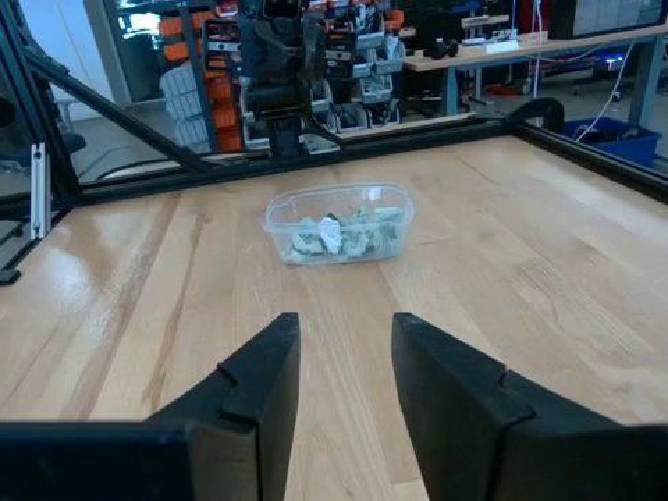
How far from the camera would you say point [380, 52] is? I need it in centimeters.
207.9 centimetres from the camera.

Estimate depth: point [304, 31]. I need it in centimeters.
52.9 centimetres or so.

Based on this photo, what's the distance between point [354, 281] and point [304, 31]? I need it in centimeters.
Around 31.3 centimetres, point to point.

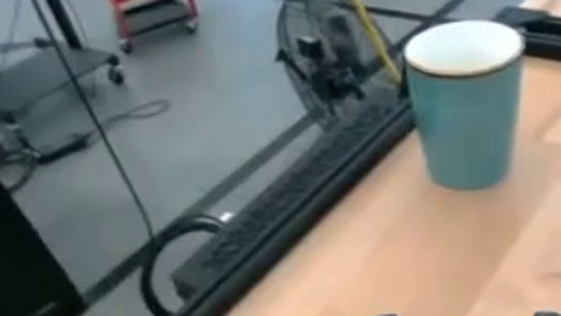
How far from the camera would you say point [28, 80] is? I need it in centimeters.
285.9 centimetres from the camera.

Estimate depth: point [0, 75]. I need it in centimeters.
291.3 centimetres or so.

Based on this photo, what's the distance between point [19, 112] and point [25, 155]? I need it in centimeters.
Around 26.0 centimetres, point to point.

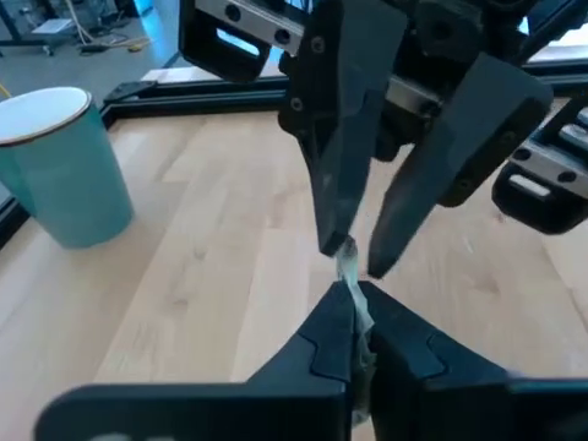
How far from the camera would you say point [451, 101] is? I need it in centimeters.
12.1 centimetres from the camera.

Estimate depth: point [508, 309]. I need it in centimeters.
26.4 centimetres or so.

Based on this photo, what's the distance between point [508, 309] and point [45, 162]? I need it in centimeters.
Around 34.9 centimetres, point to point.

